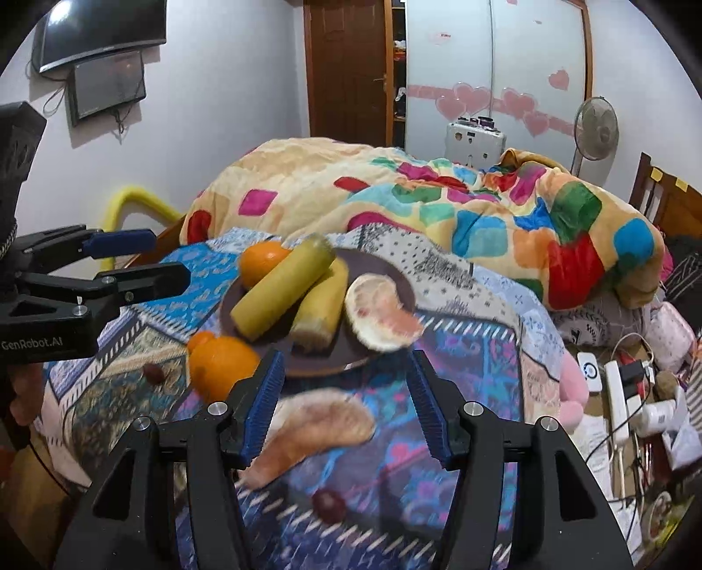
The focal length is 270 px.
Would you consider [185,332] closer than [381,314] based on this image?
No

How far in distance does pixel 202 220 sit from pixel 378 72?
2258mm

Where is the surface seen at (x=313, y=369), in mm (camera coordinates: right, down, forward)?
(-22, 59, 198)

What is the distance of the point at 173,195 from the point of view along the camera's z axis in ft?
4.04

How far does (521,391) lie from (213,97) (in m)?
1.96

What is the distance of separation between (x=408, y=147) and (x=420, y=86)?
49.8cm

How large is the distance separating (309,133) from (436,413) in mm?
2947

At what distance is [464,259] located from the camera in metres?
0.47

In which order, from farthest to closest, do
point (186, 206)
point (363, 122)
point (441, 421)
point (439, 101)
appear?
point (363, 122) → point (439, 101) → point (186, 206) → point (441, 421)

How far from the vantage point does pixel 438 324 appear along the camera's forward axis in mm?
254

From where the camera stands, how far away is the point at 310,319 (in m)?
0.21

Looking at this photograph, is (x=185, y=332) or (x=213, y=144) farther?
(x=213, y=144)

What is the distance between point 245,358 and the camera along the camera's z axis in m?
0.17

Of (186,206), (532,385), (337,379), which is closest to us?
(337,379)

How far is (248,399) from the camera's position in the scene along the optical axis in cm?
8.1

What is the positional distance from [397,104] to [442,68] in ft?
1.49

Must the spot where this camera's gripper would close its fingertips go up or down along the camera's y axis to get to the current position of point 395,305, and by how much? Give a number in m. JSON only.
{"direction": "up", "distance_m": 0.024}

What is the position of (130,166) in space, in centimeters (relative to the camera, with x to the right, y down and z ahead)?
(-101.9, -59.9, 90.3)

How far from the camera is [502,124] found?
1381 millimetres

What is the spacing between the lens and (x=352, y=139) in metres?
2.38

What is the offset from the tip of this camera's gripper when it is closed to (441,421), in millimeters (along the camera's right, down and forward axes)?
(28, 3, -59)

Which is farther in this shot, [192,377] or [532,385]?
[532,385]

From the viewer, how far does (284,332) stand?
0.806 ft

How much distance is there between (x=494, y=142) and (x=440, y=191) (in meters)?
1.06

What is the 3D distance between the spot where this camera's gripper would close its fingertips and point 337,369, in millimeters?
67

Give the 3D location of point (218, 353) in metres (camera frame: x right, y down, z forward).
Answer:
(-0.082, 0.041, 0.162)

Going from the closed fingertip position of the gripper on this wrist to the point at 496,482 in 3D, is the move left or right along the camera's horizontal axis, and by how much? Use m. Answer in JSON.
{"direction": "right", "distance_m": 0.036}
